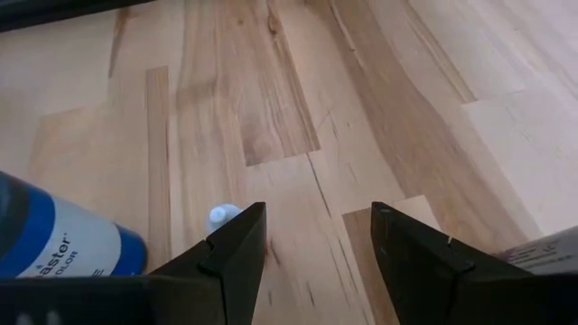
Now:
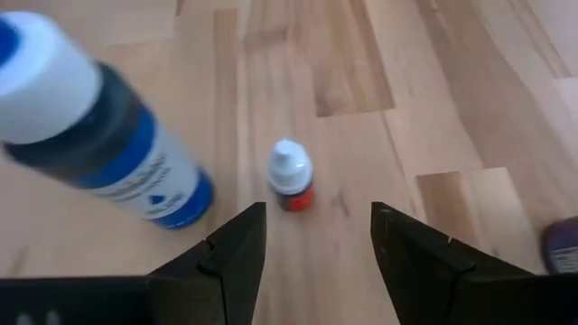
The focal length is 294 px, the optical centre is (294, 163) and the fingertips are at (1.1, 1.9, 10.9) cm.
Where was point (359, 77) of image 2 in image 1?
[286, 121]
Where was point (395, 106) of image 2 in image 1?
[320, 147]
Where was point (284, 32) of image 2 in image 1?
[213, 84]
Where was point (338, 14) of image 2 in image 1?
[263, 62]
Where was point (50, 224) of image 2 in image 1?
out of view
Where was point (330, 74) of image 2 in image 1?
[259, 121]
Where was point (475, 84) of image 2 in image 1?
[392, 116]
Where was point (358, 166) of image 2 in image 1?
[286, 211]
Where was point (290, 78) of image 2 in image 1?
[220, 129]
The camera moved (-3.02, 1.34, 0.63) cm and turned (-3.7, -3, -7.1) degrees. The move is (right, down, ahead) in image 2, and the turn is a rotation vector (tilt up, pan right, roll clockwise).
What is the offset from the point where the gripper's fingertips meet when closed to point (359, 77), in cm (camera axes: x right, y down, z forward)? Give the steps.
Match in image 1: (286, 121)
Lens distortion: small
Without the rotation = (286, 121) rotated by (3.7, 3, 7.1) degrees = (308, 102)
Parallax in x = 308 - 359 = -51 px
Pixels from centre = 308 - 294 = 14 px
Depth = (focal length * move right - pixels from centre * move ahead) / parallax = (294 * (-3.02) - 14 * 0.63) / (-51) = (-887.88 - 8.82) / (-51) = -896.7 / (-51) = 17.6 cm
Right of the camera = (x - centre x) * depth / focal length = (359 - 294) * 17.6 / 294 = 3.9 cm
Down from the camera = (y - centre y) * depth / focal length = (77 - 163) * 17.6 / 294 = -5.1 cm
Offset = (right, down, depth) - fingertips = (3.9, -5.1, 17.6) - (1.1, 1.9, 10.9) = (2.8, -7.0, 6.7) cm
Would closing now pinch that exact spot? no
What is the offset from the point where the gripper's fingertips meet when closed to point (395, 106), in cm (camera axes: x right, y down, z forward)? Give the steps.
Match in image 1: (320, 147)
Lens distortion: small
Without the rotation = (320, 147) rotated by (3.7, 3, 7.1) degrees = (339, 132)
Parallax in x = 339 - 395 = -56 px
Pixels from centre = 339 - 294 = 45 px
Depth = (focal length * move right - pixels from centre * move ahead) / parallax = (294 * (-3.02) - 45 * 0.63) / (-56) = (-887.88 - 28.35) / (-56) = -916.23 / (-56) = 16.4 cm
Right of the camera = (x - centre x) * depth / focal length = (395 - 294) * 16.4 / 294 = 5.6 cm
Down from the camera = (y - centre y) * depth / focal length = (106 - 163) * 16.4 / 294 = -3.2 cm
Offset = (right, down, depth) - fingertips = (5.6, -3.2, 16.4) - (1.1, 1.9, 10.9) = (4.5, -5.1, 5.5) cm
Would closing now pinch that exact spot? no
